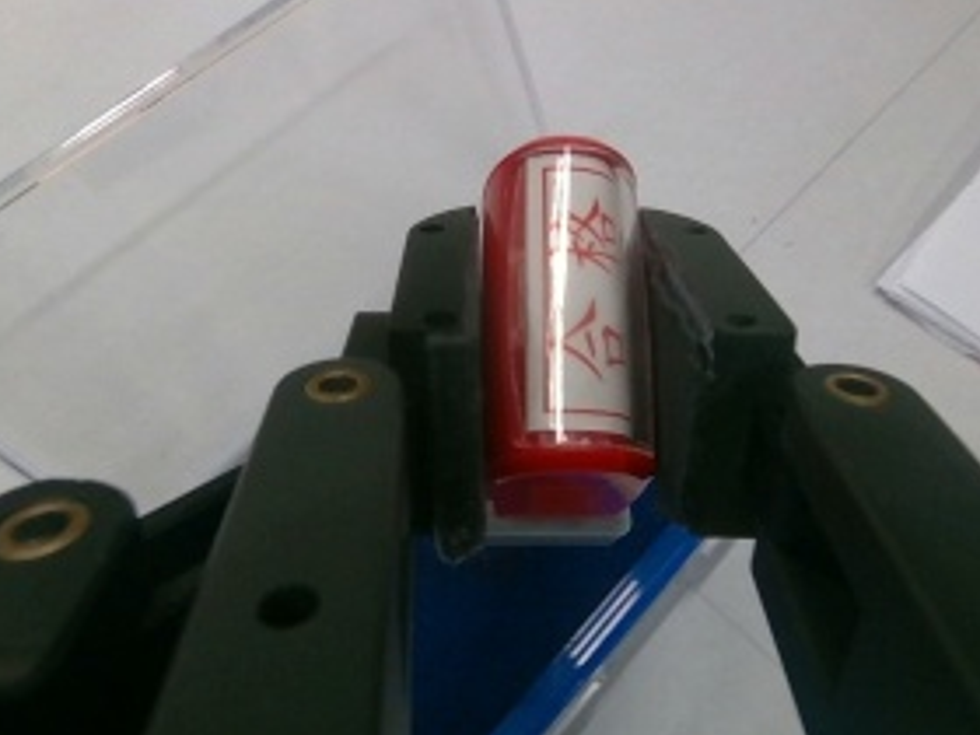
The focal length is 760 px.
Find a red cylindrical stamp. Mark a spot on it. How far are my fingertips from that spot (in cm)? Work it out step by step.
Where the fingertips would meet: at (537, 313), depth ≈ 10.8 cm
Red cylindrical stamp: at (561, 292), depth ≈ 10.0 cm
Forward = object depth - fingertip depth = 10.0 - 10.8 = -0.8 cm
Right of the fingertips ≈ 0.3 cm
Down from the fingertips ≈ -0.3 cm
Distance = √(forward² + right² + down²) = √((-0.8)² + 0.3² + (-0.3)²) = 0.9 cm
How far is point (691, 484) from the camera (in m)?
0.089
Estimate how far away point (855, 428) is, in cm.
7.2
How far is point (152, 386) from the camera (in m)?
0.203
